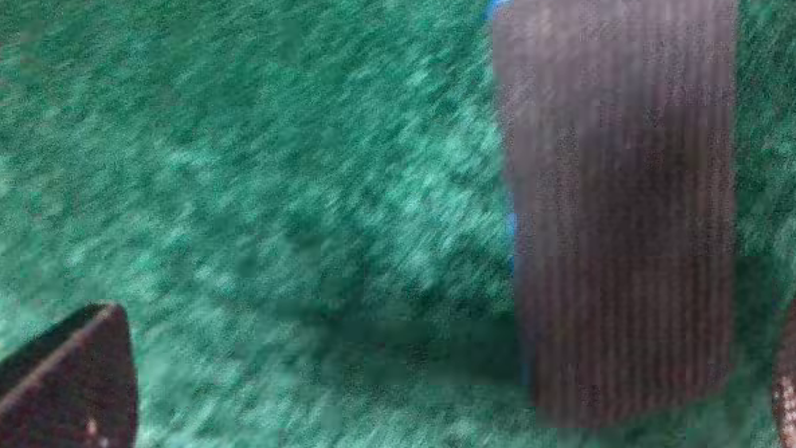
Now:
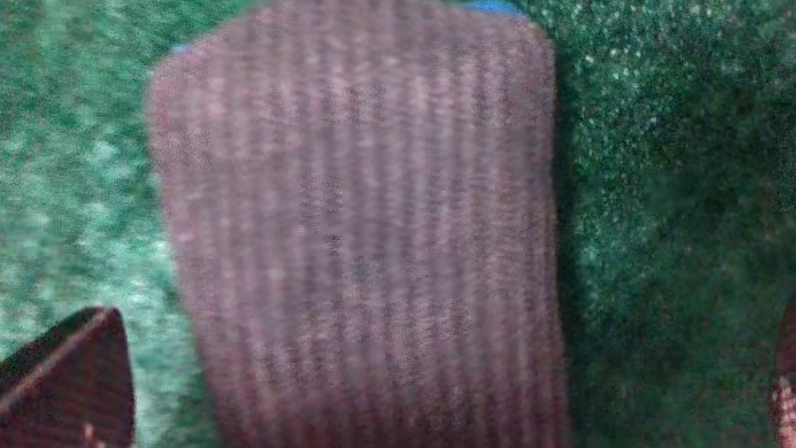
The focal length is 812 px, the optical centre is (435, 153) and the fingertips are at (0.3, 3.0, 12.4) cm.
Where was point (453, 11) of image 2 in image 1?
out of view
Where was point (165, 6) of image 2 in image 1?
out of view
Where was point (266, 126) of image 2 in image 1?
[576, 39]
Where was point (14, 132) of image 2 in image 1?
[364, 64]
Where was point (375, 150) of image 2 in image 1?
[640, 52]
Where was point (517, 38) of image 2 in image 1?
out of view
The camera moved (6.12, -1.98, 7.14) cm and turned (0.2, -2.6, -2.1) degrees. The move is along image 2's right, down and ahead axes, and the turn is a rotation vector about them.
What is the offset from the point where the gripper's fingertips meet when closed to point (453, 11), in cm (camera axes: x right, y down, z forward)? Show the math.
Same point in image 1: out of view, so can't triangulate
Depth ~ 10.6 cm
Right of the camera = (x - centre x) * depth / focal length = (453 - 435) * 10.6 / 812 = 0.2 cm
Down from the camera = (y - centre y) * depth / focal length = (11 - 153) * 10.6 / 812 = -1.9 cm
From the fingertips = (right, down, depth) - fingertips = (0.2, -1.9, 10.6) - (0.3, 3.0, 12.4) = (-0.1, -4.9, -1.8) cm
Would the fingertips close on that exact spot? no
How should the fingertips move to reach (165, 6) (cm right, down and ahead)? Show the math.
Same point in image 1: out of view, so can't triangulate
Depth ~ 12.7 cm
Right of the camera = (x - centre x) * depth / focal length = (165 - 435) * 12.7 / 812 = -4.2 cm
Down from the camera = (y - centre y) * depth / focal length = (6 - 153) * 12.7 / 812 = -2.3 cm
From the fingertips = (right, down, depth) - fingertips = (-4.2, -2.3, 12.7) - (0.3, 3.0, 12.4) = (-4.5, -5.3, 0.3) cm
Would the fingertips close on that exact spot? no
